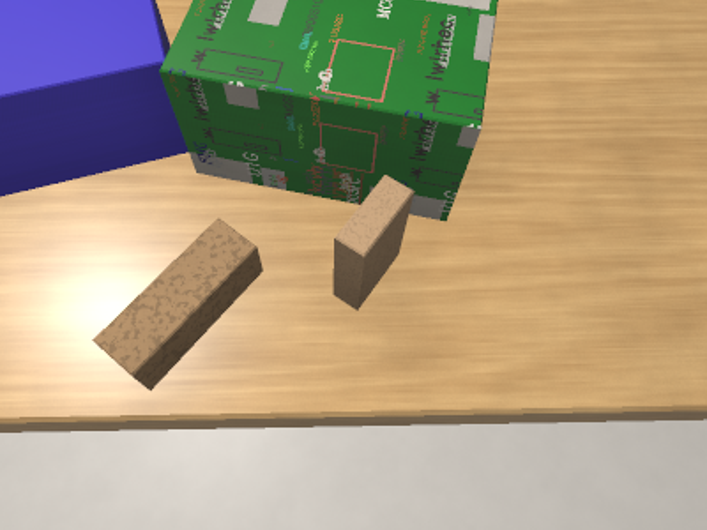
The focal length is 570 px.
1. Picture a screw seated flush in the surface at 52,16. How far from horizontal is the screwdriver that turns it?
90 deg.
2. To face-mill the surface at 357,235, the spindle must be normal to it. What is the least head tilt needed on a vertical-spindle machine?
0 deg.
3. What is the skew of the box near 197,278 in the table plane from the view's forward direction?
33 deg.
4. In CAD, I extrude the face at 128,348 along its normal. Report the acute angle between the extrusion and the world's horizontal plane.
90 deg.
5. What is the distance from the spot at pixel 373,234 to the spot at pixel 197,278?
83 mm.
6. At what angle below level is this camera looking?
65 deg.
